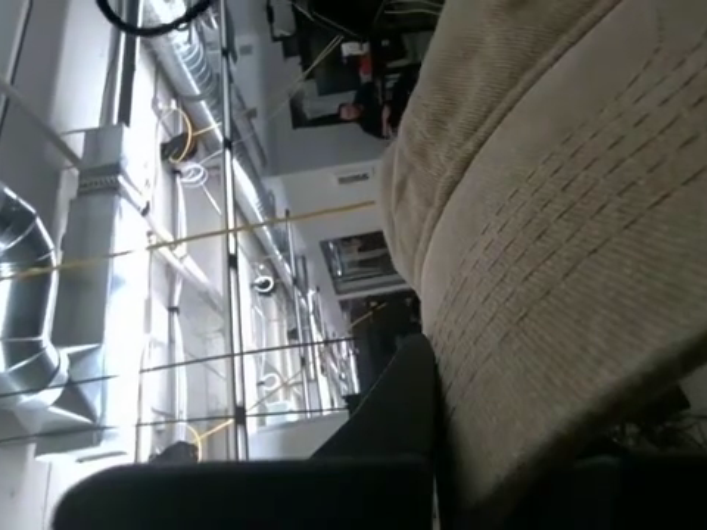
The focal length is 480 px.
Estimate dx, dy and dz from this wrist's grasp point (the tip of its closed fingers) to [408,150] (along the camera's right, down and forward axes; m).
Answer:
(-0.005, -0.048, 0.008)

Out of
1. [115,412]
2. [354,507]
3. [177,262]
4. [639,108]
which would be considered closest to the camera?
[354,507]

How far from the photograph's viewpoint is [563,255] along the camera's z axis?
0.231ft

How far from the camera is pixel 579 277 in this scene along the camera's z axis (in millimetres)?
67

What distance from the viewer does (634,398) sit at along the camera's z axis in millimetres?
56

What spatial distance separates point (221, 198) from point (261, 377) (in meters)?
1.481

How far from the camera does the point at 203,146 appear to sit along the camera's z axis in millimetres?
4016

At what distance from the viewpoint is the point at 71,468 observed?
2.604 meters

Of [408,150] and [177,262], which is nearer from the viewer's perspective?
[408,150]

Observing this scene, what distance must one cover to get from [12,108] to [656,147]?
10.385ft

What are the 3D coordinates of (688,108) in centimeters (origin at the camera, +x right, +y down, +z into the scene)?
(4.6, -2.1, 6.1)

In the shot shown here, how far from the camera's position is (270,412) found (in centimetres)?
380.7

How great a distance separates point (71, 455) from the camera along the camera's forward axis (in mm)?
2484

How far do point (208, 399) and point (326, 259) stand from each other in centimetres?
171.9

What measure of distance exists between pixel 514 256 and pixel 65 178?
3.244 metres

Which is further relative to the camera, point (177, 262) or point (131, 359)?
point (177, 262)

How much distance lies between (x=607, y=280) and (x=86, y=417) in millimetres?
2843

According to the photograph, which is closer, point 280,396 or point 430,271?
point 430,271

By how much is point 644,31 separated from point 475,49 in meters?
0.037

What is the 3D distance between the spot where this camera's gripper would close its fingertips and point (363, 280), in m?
4.459

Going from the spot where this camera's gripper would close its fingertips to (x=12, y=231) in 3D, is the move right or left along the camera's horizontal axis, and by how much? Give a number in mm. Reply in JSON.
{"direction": "left", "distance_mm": 1294}

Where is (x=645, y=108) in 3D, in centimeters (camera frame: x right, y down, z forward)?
(4.3, -2.3, 6.6)

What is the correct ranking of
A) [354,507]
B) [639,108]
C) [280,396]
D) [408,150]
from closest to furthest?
[354,507] < [639,108] < [408,150] < [280,396]

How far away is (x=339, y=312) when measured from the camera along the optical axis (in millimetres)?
4549

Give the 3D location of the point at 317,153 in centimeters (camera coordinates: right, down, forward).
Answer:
(-32.4, -102.6, 445.8)

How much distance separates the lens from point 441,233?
0.329 feet

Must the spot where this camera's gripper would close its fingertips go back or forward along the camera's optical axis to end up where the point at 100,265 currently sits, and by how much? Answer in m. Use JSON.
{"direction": "forward", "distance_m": 2.548}
